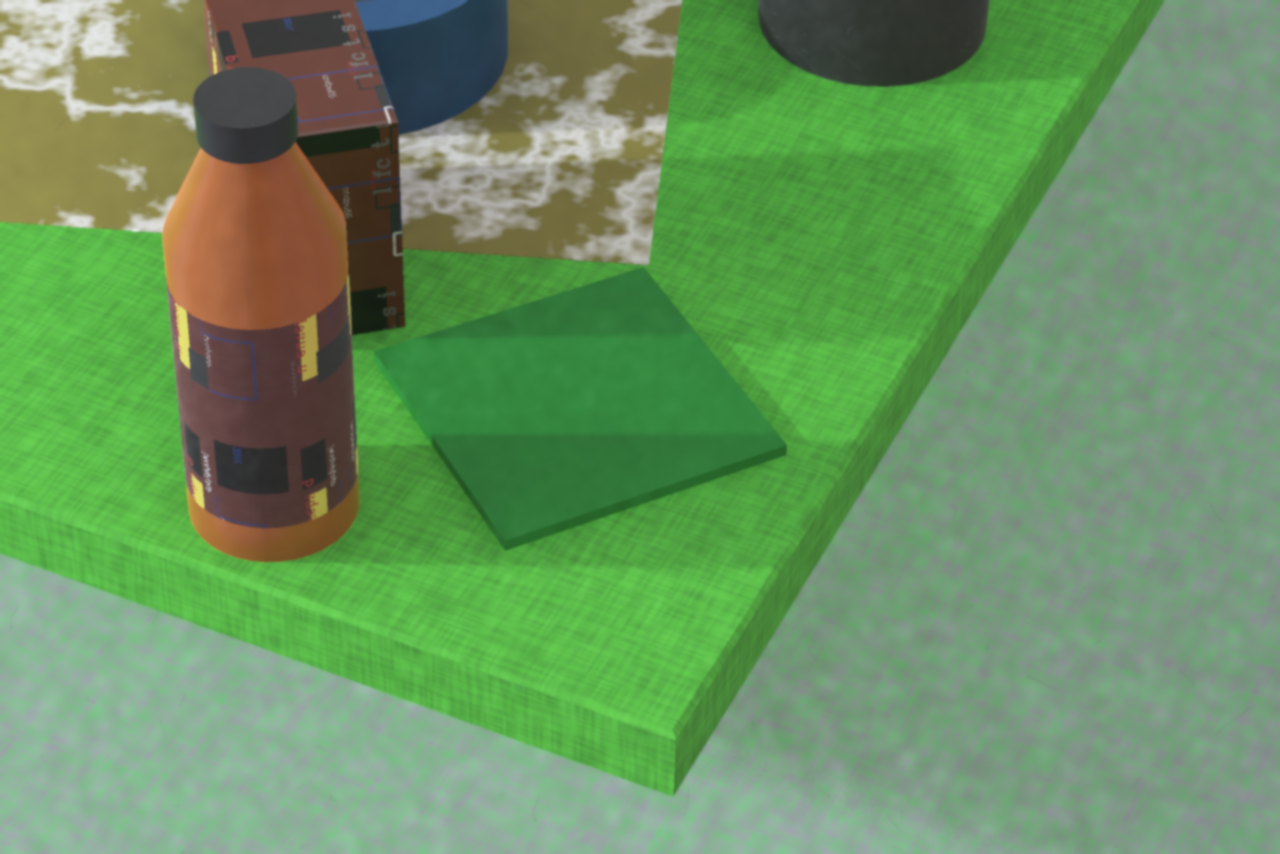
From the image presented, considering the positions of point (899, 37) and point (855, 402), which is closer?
point (855, 402)

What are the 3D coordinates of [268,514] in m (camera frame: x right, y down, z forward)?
(-0.117, 0.027, 1.068)

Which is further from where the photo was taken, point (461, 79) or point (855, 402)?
point (461, 79)

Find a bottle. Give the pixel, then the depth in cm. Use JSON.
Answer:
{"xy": [261, 329], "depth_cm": 101.8}

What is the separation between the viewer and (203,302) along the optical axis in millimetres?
1015

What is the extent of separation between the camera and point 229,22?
1.147 metres

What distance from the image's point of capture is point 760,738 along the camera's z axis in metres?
1.854

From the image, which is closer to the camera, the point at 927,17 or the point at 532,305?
the point at 532,305

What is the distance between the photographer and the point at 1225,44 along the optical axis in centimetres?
234.4

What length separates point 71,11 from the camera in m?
1.304

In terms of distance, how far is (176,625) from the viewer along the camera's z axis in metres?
1.910

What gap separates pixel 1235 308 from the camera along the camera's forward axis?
2.133 metres

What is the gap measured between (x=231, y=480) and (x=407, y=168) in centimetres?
21.1

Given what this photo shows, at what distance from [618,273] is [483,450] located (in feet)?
0.352

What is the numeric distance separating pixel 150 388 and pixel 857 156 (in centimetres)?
27.8

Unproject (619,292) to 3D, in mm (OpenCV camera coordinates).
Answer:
(-7, -47, 1178)

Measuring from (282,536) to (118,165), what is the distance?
21.7cm

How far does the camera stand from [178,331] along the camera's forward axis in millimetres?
1035
